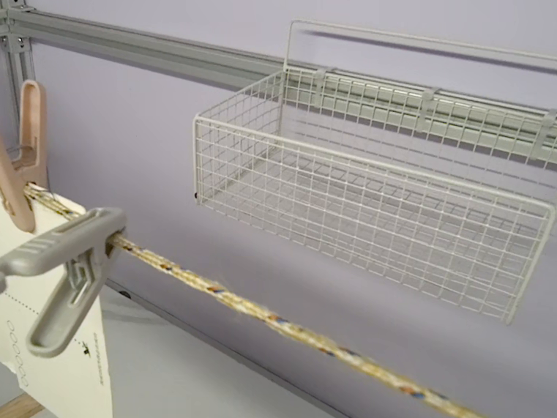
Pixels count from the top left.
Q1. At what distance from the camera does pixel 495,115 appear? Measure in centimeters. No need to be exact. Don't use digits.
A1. Forty-six centimetres.

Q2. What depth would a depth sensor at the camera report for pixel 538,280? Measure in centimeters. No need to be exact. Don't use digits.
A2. Fifty centimetres.

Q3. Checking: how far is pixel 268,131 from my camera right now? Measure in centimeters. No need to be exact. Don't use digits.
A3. Fifty-seven centimetres.

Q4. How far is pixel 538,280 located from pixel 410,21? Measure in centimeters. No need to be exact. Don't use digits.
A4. Twenty-four centimetres.

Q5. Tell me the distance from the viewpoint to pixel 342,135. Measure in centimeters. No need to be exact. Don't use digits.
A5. Fifty-three centimetres.

